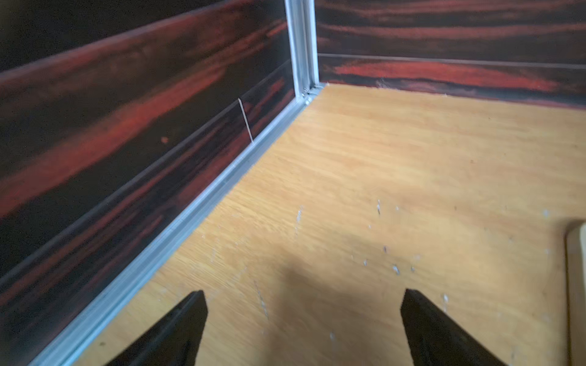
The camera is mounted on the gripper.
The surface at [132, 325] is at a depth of 173 mm.
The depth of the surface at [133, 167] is 246 mm.
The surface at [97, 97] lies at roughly 202 mm from the camera.
